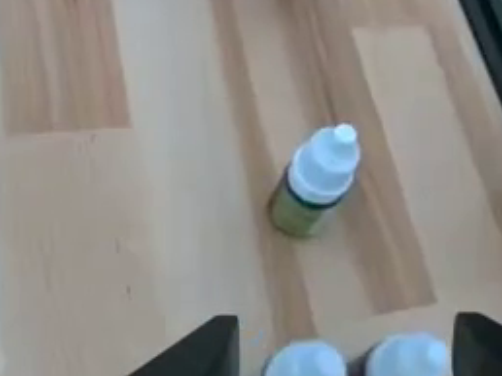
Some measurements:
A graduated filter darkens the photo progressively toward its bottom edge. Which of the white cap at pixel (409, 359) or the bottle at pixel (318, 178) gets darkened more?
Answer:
The white cap
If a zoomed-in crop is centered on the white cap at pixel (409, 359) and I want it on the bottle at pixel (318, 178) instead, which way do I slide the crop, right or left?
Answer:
Left
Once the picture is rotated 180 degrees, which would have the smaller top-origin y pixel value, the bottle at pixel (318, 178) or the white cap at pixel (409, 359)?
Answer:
The white cap
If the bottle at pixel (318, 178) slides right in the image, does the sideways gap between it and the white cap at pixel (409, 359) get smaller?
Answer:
Yes
